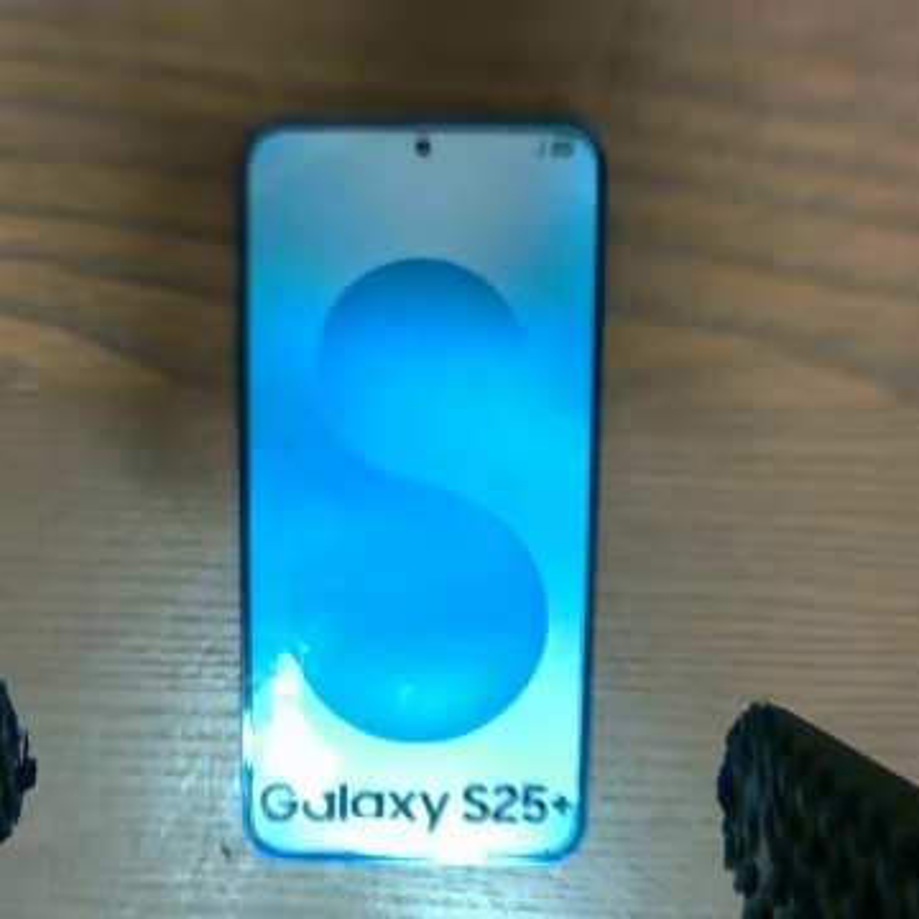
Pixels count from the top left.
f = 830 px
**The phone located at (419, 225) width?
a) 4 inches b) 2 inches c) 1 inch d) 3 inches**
d) 3 inches

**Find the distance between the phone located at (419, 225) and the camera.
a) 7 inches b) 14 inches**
a) 7 inches

